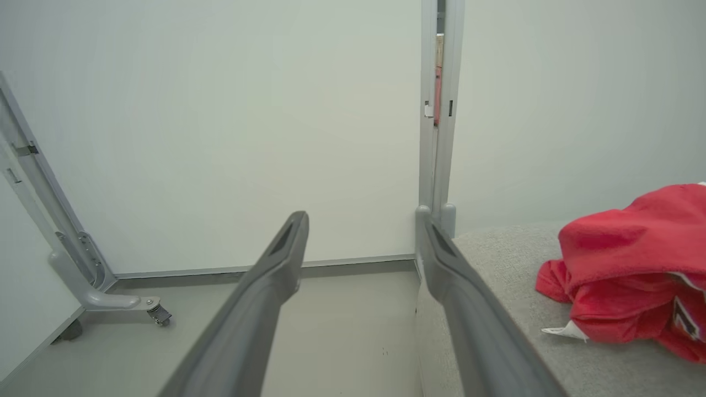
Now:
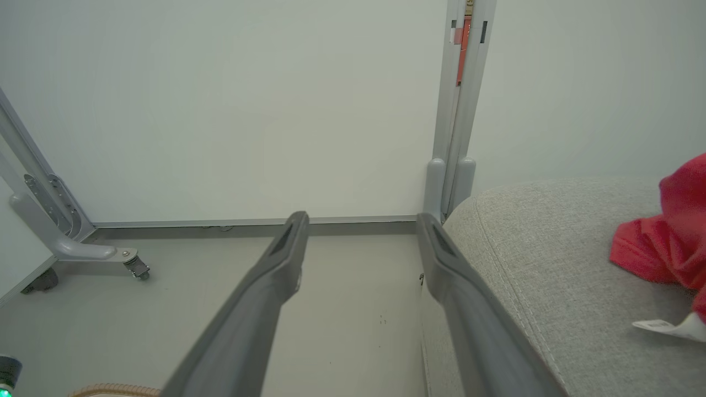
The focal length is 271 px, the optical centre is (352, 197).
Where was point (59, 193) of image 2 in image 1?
[87, 248]
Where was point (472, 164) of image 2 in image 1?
[453, 209]
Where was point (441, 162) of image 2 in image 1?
[427, 208]
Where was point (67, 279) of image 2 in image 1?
[91, 328]
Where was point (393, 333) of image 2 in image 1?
[395, 363]
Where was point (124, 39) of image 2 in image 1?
[161, 121]
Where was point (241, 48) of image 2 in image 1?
[259, 126]
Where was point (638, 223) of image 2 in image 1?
[549, 262]
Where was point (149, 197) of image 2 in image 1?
[170, 248]
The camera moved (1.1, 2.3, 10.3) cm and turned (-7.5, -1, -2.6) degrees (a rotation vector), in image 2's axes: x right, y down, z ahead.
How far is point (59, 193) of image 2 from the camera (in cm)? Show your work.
In image 1: (87, 248)
Lens distortion: too large to triangulate
Depth by eye ≈ 66.9 cm
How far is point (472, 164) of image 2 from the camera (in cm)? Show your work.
In image 1: (453, 209)
Lens distortion: small
Without the rotation = (453, 209) rotated by (7.5, 1, 2.6) degrees = (459, 178)
Disparity in y = 178 − 164 = 14 px
Pixels from centre = 178 − 197 = -19 px
Depth = (focal length × move down − pixels from centre × move ahead) / disparity = (271 × 2.3 − (-19) × 10.3) / 14 = (623.3 − (-195.7)) / 14 = 819 / 14 = 58.5 cm
